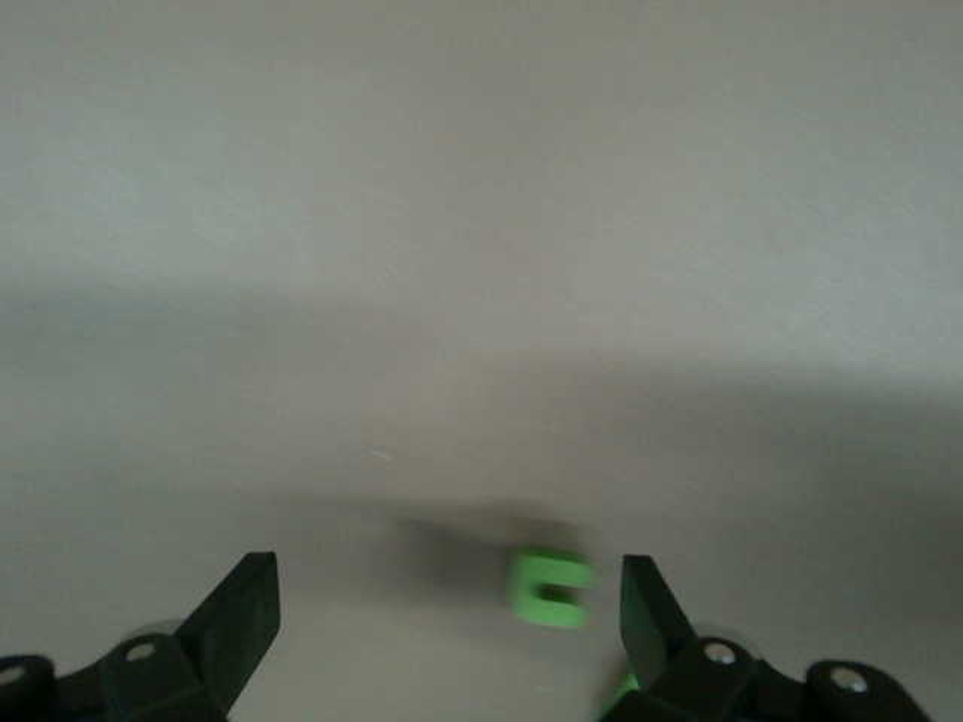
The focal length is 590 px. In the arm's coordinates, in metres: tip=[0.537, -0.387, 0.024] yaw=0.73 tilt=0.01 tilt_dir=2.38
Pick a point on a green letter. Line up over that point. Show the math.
Green letter: at (548, 588)
Where the gripper would land: (455, 544)
Offset right in the picture ≈ 0.031 m
Offset up in the picture ≈ -0.016 m
Picture right, in the arm's axes = (cos(yaw), sin(yaw)) = (cos(0.73), sin(0.73)) = (0.745, 0.667)
Picture up, in the arm's axes = (-sin(yaw), cos(yaw)) = (-0.667, 0.745)
Move = offset right × picture right + offset up × picture up = 0.031 × (0.745, 0.667) + (-0.016) × (-0.667, 0.745) = (0.034, 0.009) m
Goal = tip + move = (0.537, -0.387) + (0.034, 0.009) = (0.571, -0.378) m
Length of the move = √(0.034² + 0.009²) = 0.035 m
Lined up before the move (within 0.02 m)? 0.035 ≥ 0.02, so no
